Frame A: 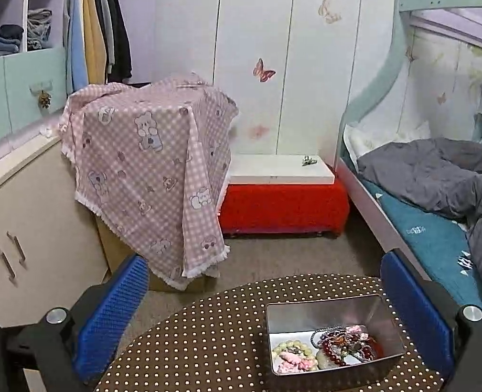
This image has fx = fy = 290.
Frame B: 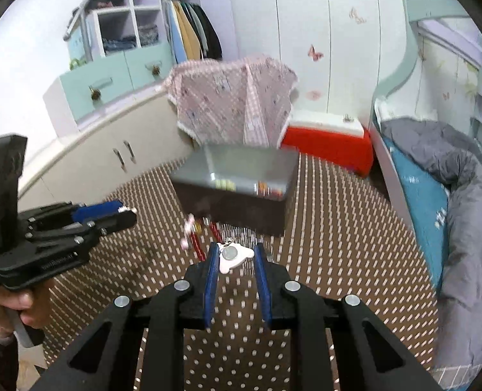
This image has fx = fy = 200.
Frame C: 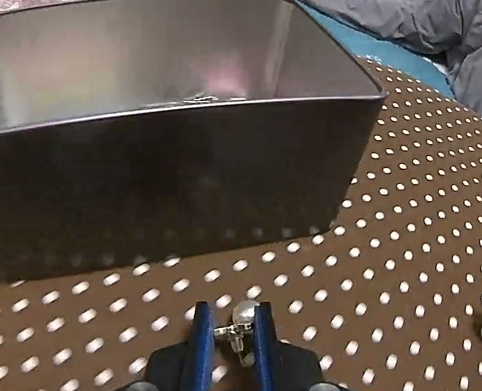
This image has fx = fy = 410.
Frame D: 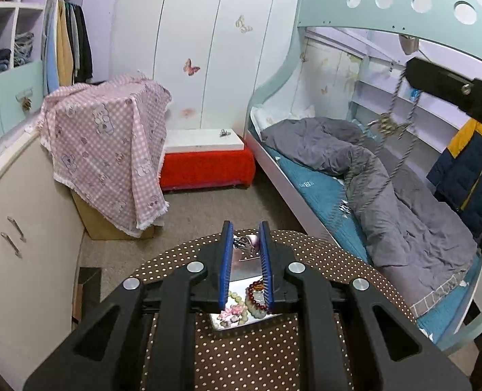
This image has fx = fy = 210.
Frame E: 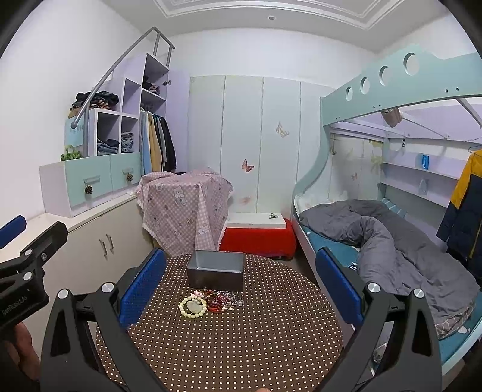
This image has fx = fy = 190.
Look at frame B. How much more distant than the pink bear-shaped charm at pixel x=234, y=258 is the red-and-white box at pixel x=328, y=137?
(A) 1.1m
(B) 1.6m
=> (A)
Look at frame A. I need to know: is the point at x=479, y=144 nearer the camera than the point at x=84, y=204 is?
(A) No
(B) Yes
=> (A)
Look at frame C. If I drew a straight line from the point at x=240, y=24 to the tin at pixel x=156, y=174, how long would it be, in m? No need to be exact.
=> 0.1m.
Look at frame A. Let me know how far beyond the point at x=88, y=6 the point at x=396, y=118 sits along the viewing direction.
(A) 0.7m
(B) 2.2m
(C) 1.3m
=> (A)
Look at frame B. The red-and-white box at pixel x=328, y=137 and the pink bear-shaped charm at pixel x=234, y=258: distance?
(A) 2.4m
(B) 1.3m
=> (B)
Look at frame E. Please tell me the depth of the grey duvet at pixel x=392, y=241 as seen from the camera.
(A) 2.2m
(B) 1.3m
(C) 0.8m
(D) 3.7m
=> (C)
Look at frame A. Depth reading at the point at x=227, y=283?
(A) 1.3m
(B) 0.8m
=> (A)
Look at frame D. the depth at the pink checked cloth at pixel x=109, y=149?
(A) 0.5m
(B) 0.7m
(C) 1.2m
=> (B)
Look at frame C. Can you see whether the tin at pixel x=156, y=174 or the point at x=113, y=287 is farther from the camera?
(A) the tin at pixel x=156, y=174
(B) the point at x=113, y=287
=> (B)
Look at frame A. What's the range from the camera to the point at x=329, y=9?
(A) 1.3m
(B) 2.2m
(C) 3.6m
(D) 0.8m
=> (A)
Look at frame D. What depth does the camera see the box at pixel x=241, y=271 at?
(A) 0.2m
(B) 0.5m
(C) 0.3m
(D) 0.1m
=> (C)
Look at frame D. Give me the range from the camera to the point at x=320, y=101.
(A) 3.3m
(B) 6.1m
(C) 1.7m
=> (C)
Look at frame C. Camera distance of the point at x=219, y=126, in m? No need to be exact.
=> 0.1m.
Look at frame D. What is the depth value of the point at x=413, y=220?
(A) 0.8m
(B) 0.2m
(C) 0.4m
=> (A)
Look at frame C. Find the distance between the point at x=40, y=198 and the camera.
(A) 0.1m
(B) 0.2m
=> (A)
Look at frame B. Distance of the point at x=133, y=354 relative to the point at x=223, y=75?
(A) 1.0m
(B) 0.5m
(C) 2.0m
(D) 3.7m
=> (A)
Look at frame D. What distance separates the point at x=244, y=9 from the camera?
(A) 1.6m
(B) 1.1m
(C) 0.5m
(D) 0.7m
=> (B)
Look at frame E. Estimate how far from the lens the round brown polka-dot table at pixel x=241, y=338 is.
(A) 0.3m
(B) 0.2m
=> (A)
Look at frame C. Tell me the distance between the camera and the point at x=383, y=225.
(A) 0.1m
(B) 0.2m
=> (B)
